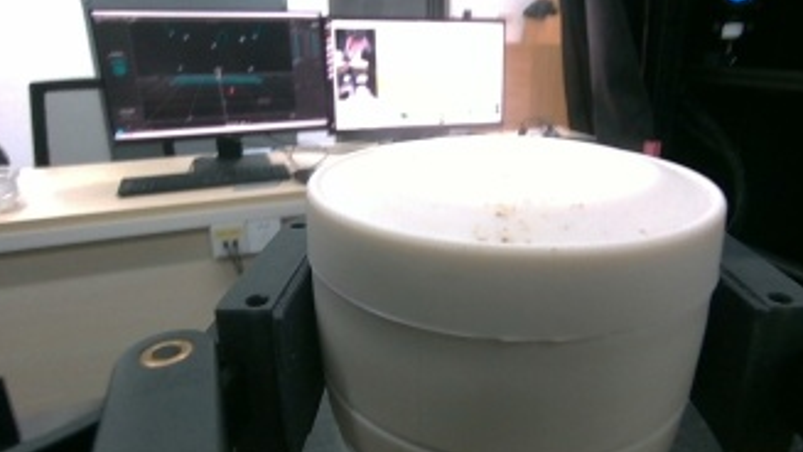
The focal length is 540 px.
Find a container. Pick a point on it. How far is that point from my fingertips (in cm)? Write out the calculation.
Where the fingertips would meet: at (487, 247), depth ≈ 11.4 cm
Container: at (512, 296), depth ≈ 5.7 cm
Forward = object depth − fingertip depth = 5.7 − 11.4 = -5.7 cm
Right of the fingertips ≈ -0.2 cm
Down from the fingertips ≈ 0.2 cm
Straight-line distance = √(forward² + right² + down²) = √((-5.7)² + (-0.2)² + 0.2²) = 5.7 cm
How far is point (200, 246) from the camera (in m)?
1.22
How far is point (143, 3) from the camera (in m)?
2.62
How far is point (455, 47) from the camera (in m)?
1.70
